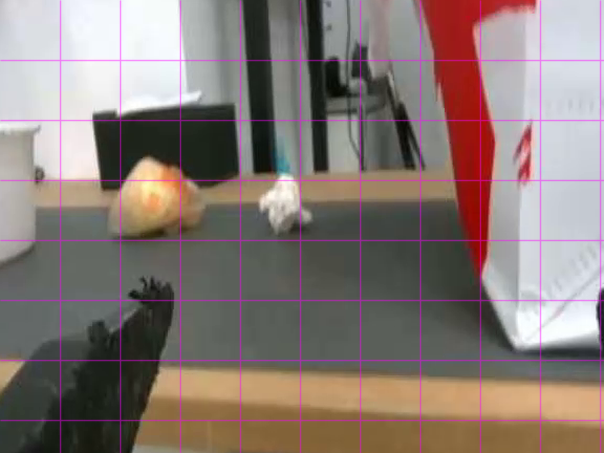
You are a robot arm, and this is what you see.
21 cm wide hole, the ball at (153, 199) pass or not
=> yes
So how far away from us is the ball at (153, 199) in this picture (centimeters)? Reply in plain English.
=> The ball at (153, 199) sits about 52.7 cm away.
